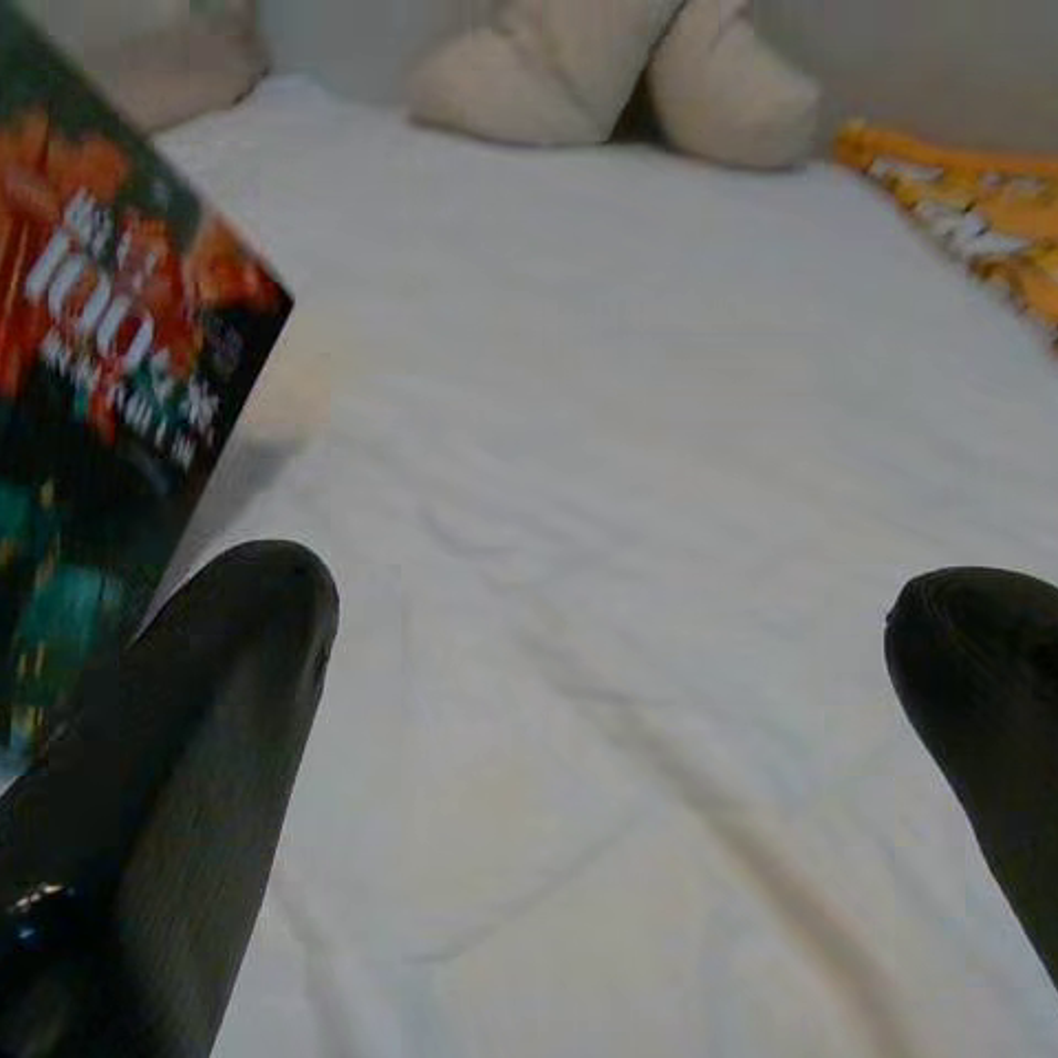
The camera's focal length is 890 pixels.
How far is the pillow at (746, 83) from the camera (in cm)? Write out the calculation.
Physical size ≈ 18.5 cm
Endpoints: (651, 71), (818, 92)
Apparent size = √((818 − 651)² + (92 − 71)²) = 168 px
Depth = focal length × physical size / apparent size = 890 × 18.5 / 168 = 98.0 cm
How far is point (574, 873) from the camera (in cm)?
24.3
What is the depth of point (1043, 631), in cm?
7.9
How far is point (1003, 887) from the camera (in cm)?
8.5
